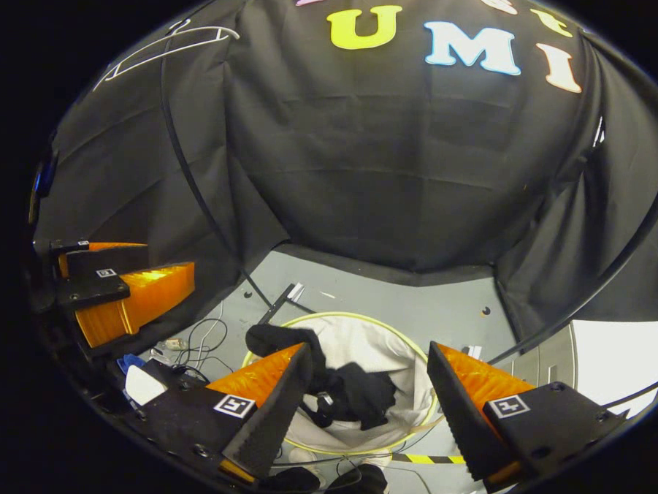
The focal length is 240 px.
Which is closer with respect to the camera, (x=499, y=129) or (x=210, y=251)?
(x=499, y=129)

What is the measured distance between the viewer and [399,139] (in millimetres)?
731

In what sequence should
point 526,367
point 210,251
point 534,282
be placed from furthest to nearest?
point 210,251 > point 534,282 > point 526,367

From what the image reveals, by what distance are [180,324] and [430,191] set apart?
1.431 meters

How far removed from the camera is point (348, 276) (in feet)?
3.865

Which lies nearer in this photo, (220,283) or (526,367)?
(526,367)

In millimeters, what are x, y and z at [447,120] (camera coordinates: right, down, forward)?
(383, -508, 621)

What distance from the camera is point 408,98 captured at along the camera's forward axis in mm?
625

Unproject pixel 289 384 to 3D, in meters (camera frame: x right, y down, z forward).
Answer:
(-0.025, 0.082, 0.104)

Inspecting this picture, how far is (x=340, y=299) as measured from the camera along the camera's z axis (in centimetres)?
109.5

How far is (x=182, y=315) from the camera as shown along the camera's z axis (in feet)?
3.422

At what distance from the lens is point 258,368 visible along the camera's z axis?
112mm

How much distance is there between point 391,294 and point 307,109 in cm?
100.3

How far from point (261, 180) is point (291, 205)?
18.7 cm

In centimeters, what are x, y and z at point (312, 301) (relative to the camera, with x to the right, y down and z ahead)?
(-8.3, 29.5, 110.0)

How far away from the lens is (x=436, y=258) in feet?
3.408

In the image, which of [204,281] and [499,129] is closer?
[499,129]

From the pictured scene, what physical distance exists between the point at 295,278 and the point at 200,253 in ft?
1.720

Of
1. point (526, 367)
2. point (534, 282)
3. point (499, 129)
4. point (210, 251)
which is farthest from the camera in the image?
point (210, 251)

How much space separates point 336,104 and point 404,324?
42.59 inches

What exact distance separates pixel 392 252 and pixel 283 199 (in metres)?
0.576

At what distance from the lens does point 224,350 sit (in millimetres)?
967

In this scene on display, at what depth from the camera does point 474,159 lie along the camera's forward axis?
0.669 m
